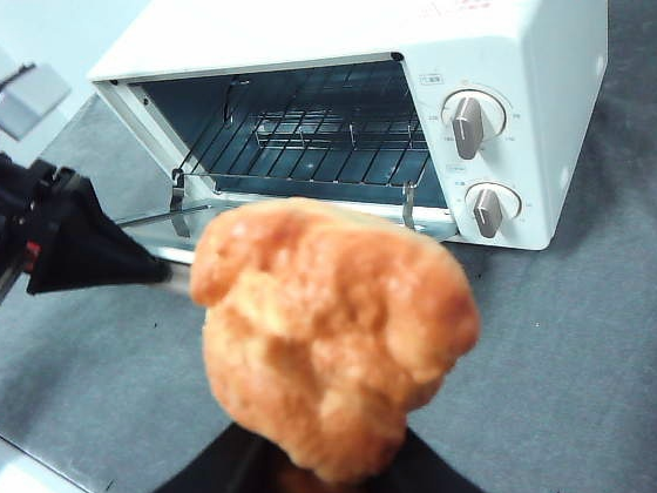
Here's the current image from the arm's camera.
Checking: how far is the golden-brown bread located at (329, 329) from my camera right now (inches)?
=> 3.2 inches.
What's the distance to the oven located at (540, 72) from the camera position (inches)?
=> 11.2 inches.
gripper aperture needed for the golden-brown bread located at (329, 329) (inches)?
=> 1.8 inches.
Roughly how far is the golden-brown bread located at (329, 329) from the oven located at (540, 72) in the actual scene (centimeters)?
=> 26.2 centimeters.
